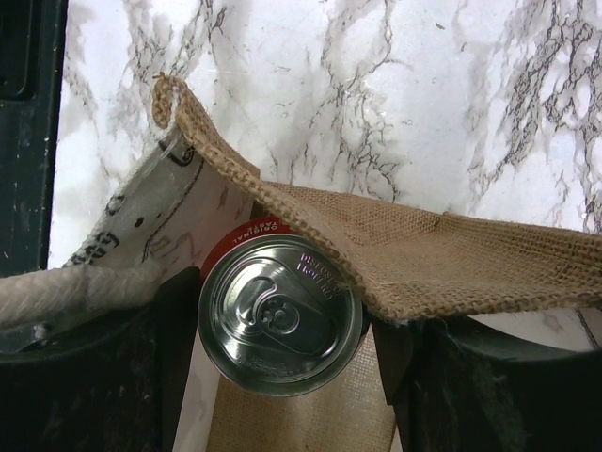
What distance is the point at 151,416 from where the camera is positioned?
0.315ft

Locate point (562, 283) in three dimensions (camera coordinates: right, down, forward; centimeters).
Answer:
(6.4, 1.4, 9.0)

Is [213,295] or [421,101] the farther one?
[421,101]

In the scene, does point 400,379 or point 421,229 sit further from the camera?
point 421,229

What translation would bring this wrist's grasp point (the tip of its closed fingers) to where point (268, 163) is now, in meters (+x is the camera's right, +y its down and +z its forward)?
(-0.015, -0.059, 0.087)

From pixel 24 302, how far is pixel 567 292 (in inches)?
4.74

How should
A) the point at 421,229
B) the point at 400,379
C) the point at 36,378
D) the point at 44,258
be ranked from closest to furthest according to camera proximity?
the point at 36,378 → the point at 400,379 → the point at 421,229 → the point at 44,258

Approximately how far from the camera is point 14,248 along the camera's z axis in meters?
0.241

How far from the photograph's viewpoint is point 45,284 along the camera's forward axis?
0.081m

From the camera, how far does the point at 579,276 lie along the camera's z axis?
9.1 cm

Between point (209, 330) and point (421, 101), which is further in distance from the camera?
point (421, 101)

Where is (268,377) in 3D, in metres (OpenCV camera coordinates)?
(-0.011, 0.048, 0.118)

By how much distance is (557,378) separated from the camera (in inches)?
1.86

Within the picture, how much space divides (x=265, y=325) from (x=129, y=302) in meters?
0.041

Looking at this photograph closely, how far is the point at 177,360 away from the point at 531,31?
27.4 cm

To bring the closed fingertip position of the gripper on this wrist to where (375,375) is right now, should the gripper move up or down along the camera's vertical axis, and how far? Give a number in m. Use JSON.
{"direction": "down", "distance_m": 0.075}

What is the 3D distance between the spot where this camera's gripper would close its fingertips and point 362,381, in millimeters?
125

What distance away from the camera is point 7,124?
0.240 meters

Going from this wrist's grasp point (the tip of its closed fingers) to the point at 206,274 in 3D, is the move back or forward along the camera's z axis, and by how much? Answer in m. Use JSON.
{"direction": "back", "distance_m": 0.030}

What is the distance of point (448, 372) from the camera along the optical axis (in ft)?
0.248

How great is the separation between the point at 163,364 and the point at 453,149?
20.7 centimetres

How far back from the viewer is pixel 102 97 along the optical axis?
0.784ft

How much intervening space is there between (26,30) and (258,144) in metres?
0.167

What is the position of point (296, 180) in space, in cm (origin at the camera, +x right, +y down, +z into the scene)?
(-0.4, -3.0, 23.6)

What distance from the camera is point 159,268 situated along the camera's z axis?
0.368ft

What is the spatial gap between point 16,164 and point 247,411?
22.1cm

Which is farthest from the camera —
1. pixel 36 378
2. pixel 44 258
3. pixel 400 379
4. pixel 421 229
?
pixel 44 258
